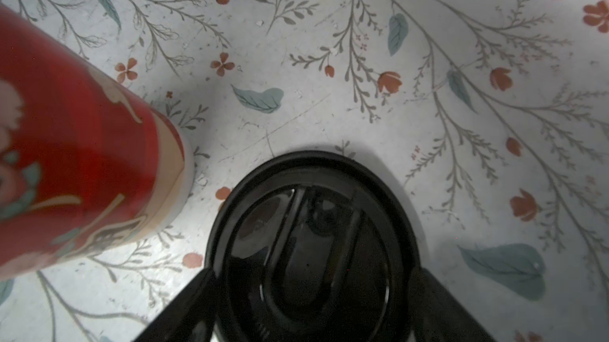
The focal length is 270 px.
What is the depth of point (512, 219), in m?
0.12
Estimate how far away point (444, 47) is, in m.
0.14
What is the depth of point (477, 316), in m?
0.11
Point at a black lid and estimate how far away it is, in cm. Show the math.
Pixel: (311, 258)
Edge pixels: (207, 263), (418, 261)
Span in pixels = √((418 − 207)² + (263 − 261)²) = 211 px
Real span ≈ 9.0 cm
Distance = focal length × real span ÷ span in pixels = 270 × 9.0 ÷ 211 = 11.5 cm
